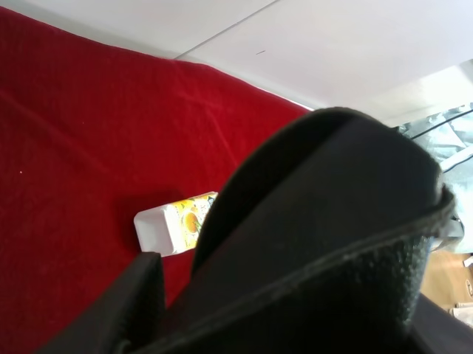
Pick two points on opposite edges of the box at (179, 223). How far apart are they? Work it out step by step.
Actual size ≈ 4.2 cm
Opposite edges: (173, 202), (187, 250)
Size in pixels = sqrt((187 - 173)^2 + (250 - 202)^2) = 50 px
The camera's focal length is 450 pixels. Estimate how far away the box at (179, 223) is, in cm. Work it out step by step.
Distance = focal length * actual size / size in pixels = 450 * 4.2 / 50 = 37.8 cm
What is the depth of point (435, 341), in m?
0.075
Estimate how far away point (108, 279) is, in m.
0.351
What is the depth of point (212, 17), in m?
0.466
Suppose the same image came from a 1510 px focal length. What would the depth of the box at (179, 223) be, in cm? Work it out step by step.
Distance = focal length * actual size / size in pixels = 1510 * 4.2 / 50 = 126.8 cm
